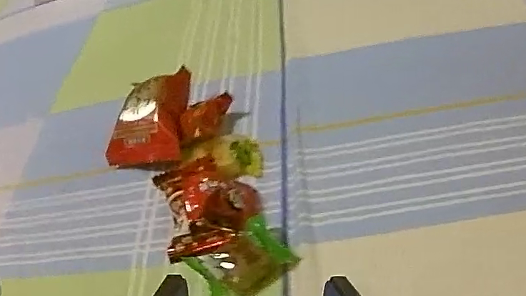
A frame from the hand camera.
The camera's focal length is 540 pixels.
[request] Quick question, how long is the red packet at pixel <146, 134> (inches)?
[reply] About 2.1in
